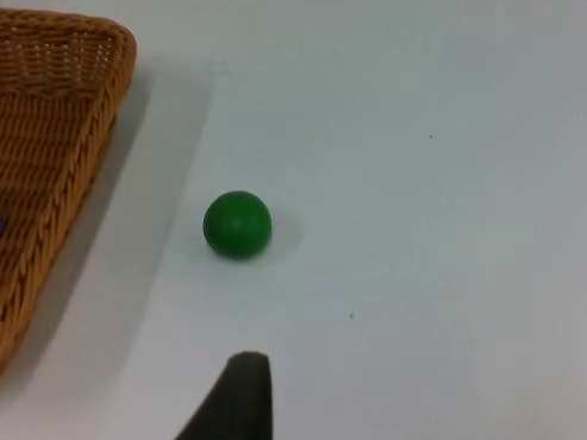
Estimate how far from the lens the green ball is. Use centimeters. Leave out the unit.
45.7

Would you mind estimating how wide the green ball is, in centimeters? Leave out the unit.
4.3

